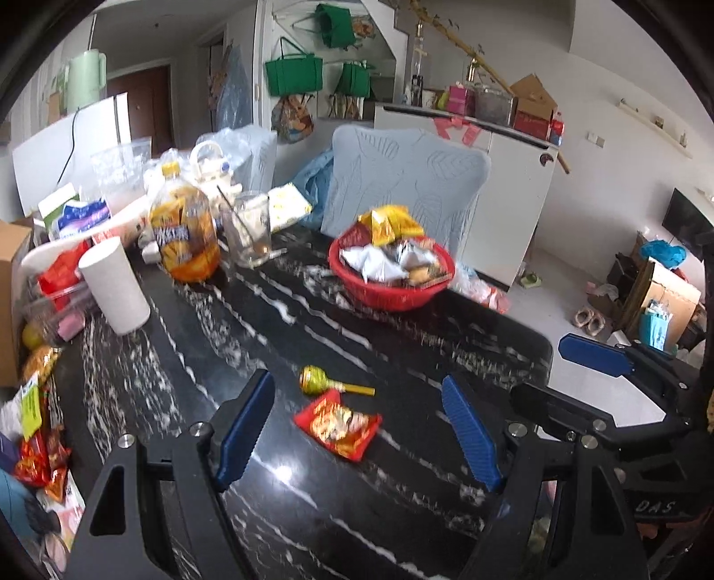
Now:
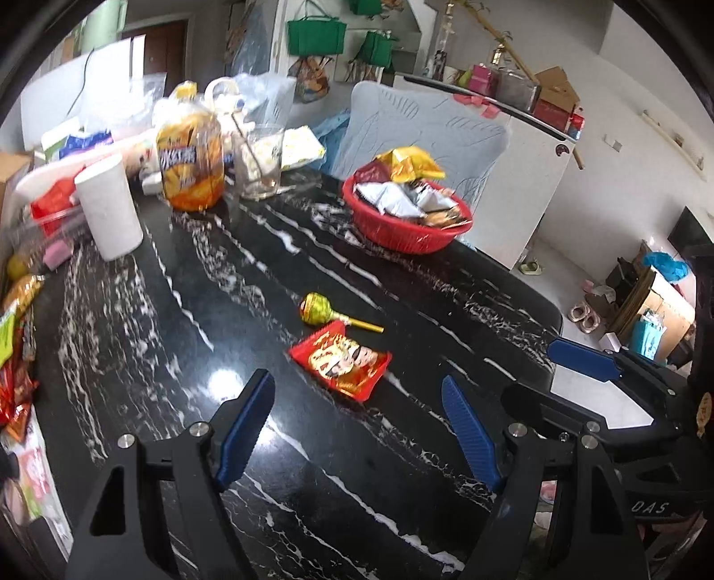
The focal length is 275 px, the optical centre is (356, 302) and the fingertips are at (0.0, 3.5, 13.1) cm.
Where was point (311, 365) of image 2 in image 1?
[313, 431]
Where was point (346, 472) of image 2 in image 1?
[348, 516]
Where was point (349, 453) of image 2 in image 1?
[351, 501]
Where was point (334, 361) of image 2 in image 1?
[332, 427]
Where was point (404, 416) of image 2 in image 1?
[396, 465]
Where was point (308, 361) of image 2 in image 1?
[310, 427]
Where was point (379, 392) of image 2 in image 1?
[373, 447]
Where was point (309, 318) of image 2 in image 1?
[308, 390]
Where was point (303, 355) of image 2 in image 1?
[306, 422]
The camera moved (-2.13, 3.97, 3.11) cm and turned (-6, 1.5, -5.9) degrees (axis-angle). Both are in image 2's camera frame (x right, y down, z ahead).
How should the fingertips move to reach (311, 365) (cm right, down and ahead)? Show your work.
In image 1: (313, 431)
Lens distortion: too large to triangulate
Depth by eye ≈ 21.0 cm
Right of the camera ≈ -3.5 cm
Down from the camera ≈ 5.0 cm
Offset = (right, down, depth) - fingertips = (-3.5, 5.0, 21.0) - (0.0, 3.5, 13.1) = (-3.5, 1.5, 7.9) cm
If I closed now, would that point be between the fingertips? no
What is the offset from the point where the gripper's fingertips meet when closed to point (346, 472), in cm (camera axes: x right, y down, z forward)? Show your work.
In image 1: (348, 516)
Lens distortion: too large to triangulate
Depth by eye ≈ 16.7 cm
Right of the camera ≈ -0.7 cm
Down from the camera ≈ 12.1 cm
Offset = (right, down, depth) - fingertips = (-0.7, 12.1, 16.7) - (0.0, 3.5, 13.1) = (-0.7, 8.6, 3.6) cm
If I closed now, would that point be between the fingertips? no
